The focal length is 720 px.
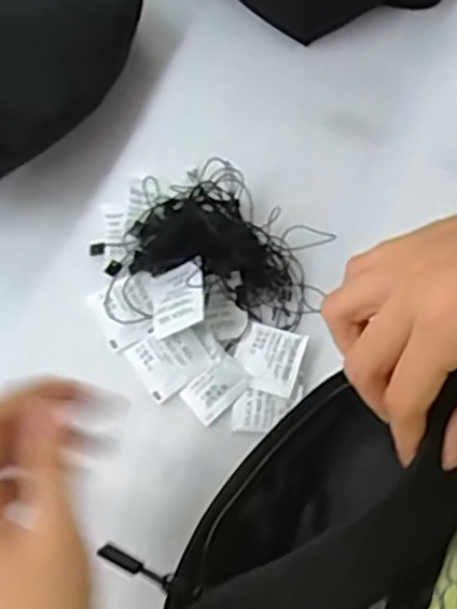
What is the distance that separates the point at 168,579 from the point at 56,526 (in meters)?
0.060

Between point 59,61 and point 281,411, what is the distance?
0.245 m

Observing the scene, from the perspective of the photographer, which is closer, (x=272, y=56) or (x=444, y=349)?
(x=444, y=349)

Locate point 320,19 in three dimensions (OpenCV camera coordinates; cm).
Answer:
(6.1, -18.6, 48.7)

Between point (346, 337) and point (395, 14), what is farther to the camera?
point (395, 14)

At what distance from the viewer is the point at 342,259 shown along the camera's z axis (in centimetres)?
45.4

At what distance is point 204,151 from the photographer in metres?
0.474

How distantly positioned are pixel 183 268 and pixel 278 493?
0.513 feet

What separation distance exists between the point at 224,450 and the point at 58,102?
0.225 metres

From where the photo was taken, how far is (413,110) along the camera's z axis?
488mm

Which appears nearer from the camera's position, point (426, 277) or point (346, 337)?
point (426, 277)

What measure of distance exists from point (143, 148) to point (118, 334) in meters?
0.122

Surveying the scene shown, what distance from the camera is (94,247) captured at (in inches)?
18.40

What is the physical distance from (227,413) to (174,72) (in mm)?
223

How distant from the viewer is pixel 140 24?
0.495 metres

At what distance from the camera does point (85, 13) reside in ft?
1.515

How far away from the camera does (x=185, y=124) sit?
1.568 feet

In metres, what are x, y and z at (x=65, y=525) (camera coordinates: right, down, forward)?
(-0.065, 0.089, 0.288)

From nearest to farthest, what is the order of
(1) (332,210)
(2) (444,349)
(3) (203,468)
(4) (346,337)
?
(2) (444,349), (4) (346,337), (3) (203,468), (1) (332,210)

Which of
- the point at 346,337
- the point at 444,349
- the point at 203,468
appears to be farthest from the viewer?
the point at 203,468

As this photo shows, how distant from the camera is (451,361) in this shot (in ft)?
0.840

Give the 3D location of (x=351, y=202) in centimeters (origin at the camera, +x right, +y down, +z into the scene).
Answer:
(8.1, -6.6, 47.5)

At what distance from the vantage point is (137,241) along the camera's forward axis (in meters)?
0.455
